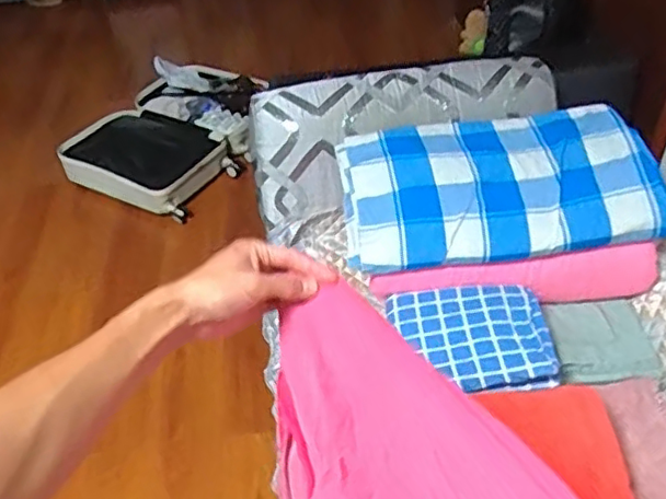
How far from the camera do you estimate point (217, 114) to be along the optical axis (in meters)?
2.483

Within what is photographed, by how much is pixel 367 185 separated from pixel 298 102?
305 millimetres

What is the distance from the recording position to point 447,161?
4.260 feet

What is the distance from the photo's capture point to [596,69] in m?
1.689

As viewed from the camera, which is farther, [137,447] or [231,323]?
[137,447]

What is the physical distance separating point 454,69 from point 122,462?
117.1 centimetres

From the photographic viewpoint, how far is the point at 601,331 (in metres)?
1.249

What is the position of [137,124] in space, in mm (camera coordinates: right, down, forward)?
(-727, -467, 2403)

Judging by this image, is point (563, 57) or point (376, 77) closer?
point (376, 77)

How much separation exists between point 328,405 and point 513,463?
0.183m

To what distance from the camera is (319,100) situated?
1.473 m

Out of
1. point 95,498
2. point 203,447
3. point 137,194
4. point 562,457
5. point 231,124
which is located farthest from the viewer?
point 231,124

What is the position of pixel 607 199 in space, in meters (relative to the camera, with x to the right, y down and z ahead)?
(0.494, -0.090, 1.213)

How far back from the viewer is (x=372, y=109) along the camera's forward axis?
1.476 meters

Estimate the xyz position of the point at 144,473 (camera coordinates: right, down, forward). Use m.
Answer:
(-0.431, 0.511, 1.476)

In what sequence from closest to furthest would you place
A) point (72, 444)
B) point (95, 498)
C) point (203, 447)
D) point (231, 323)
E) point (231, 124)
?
point (72, 444) → point (231, 323) → point (95, 498) → point (203, 447) → point (231, 124)

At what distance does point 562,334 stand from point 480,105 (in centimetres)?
54.5

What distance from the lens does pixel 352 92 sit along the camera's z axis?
147.6 cm

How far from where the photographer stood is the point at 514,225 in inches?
47.95

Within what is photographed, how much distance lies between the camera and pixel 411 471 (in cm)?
54.3

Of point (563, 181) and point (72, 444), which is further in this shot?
point (563, 181)

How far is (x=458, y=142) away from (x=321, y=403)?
86.8cm

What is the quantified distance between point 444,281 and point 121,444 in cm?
84.1
